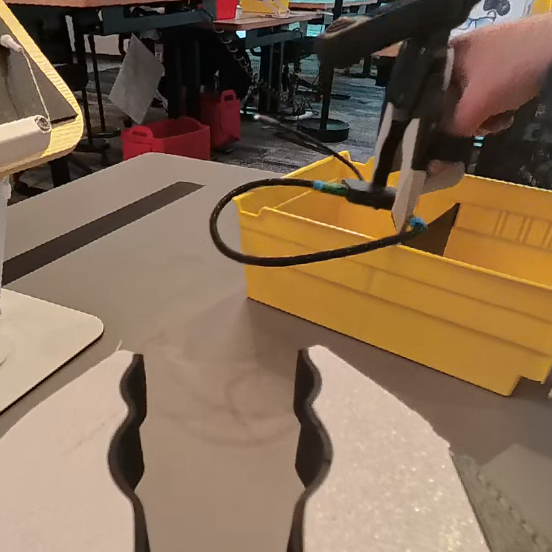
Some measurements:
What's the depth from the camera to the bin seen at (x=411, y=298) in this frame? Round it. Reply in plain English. The distance from the camera to the bin seen at (x=411, y=298) is 45 centimeters.
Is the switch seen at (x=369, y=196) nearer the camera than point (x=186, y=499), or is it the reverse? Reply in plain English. Looking at the switch seen at (x=369, y=196) and point (x=186, y=499), what sits nearer the lens is point (x=186, y=499).
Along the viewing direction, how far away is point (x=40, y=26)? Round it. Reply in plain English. Point (x=40, y=26) is at a depth of 248 centimeters.
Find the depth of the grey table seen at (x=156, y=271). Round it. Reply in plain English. Looking through the camera, the grey table seen at (x=156, y=271) is about 61 centimeters away.
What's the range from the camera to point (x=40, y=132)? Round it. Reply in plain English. In camera coordinates, point (x=40, y=132) has a depth of 42 centimeters.
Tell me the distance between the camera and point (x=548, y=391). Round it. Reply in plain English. The distance between the lens and point (x=548, y=391) is 45 centimeters.
